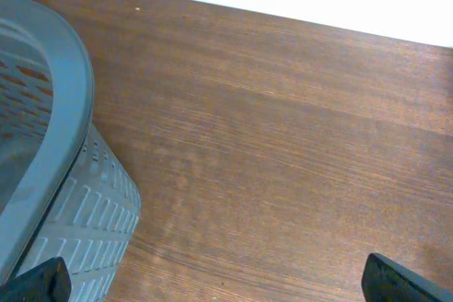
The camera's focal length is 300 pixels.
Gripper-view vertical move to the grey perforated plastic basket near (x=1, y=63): Up.
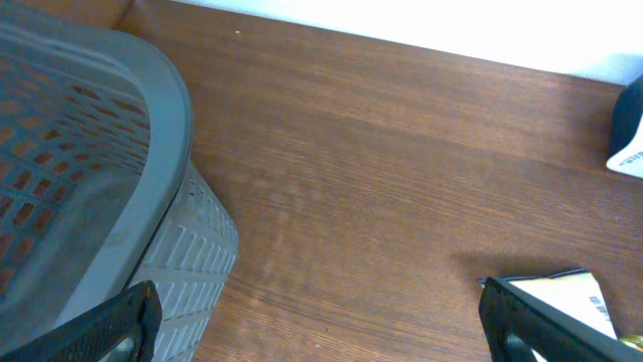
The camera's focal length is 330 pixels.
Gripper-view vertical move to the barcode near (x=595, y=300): Down.
